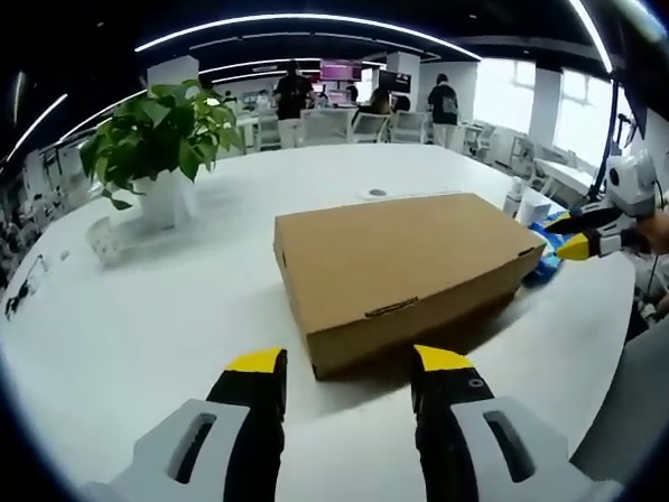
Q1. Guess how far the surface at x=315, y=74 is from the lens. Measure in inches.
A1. 201.5 inches

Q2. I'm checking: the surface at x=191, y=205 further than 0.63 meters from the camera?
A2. no

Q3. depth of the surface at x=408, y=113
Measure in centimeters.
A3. 276.0 centimeters

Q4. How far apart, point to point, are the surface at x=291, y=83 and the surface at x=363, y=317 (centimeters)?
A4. 282.0 centimeters

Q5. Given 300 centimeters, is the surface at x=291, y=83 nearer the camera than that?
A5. yes

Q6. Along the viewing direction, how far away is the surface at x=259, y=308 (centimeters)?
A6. 26.6 centimeters

